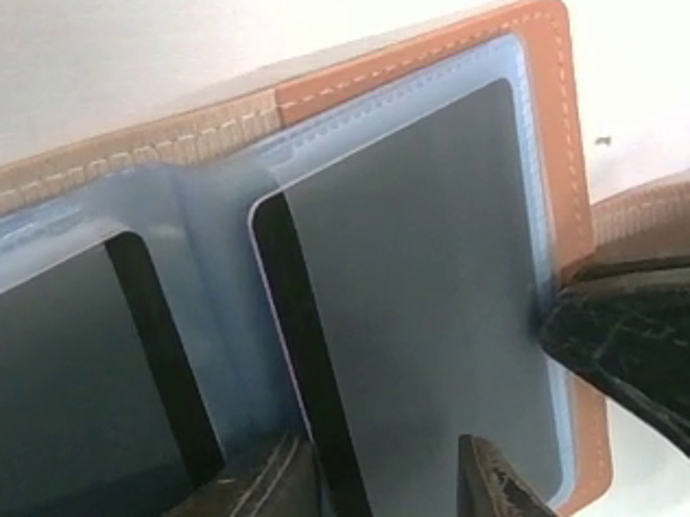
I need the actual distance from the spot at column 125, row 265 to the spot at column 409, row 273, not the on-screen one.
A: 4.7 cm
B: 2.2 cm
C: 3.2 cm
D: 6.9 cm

A

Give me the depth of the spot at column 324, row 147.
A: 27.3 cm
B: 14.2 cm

B

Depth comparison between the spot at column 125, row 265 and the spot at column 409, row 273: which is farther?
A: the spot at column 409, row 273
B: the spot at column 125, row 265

A

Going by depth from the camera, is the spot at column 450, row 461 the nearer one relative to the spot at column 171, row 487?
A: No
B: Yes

A

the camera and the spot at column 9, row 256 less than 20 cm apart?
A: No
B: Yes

B

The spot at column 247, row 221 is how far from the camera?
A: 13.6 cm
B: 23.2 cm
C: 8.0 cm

A

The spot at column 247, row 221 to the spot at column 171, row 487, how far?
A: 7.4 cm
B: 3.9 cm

B

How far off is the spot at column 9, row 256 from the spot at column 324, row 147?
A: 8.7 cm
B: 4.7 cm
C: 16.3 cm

B

